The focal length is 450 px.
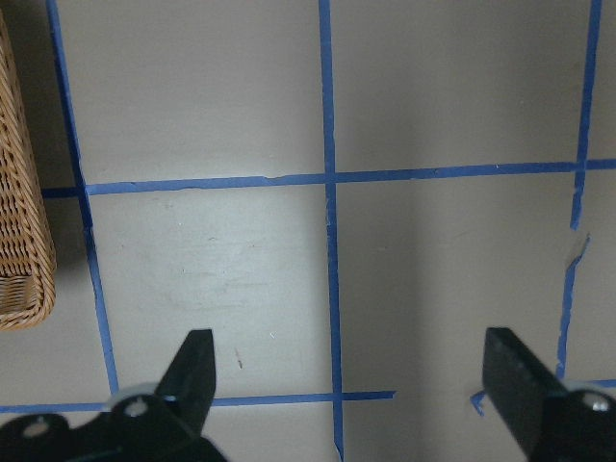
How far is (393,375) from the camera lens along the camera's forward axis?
461 millimetres

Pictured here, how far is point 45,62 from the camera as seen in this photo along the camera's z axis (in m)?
0.41

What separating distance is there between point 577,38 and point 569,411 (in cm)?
42.7

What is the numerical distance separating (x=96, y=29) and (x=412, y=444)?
0.52 m

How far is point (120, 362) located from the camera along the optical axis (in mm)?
457

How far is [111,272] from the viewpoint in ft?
1.45

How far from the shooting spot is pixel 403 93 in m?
0.41

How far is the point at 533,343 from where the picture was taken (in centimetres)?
45.6

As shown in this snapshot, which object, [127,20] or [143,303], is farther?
[143,303]

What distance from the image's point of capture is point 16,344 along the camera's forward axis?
0.45 meters

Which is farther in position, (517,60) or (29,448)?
(517,60)

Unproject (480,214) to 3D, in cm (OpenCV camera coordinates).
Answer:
(16.5, -1.6, 43.5)

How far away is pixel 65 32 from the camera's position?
1.321 ft

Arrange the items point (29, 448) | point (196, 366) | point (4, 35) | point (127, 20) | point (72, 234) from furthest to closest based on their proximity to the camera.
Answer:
point (72, 234), point (127, 20), point (4, 35), point (196, 366), point (29, 448)

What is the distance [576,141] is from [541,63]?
3.23 inches

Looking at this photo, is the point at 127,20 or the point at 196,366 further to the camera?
the point at 127,20

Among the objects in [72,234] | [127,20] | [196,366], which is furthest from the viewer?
[72,234]

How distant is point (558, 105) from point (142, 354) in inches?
18.74

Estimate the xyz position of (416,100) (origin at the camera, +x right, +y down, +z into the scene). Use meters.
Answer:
(0.097, -0.121, 0.416)

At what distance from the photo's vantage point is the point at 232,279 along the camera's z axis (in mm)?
443

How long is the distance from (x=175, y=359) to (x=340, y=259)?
13.10 inches

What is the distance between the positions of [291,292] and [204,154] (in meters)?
0.16

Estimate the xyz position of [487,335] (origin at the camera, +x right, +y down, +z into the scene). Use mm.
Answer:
(49, 30, 125)
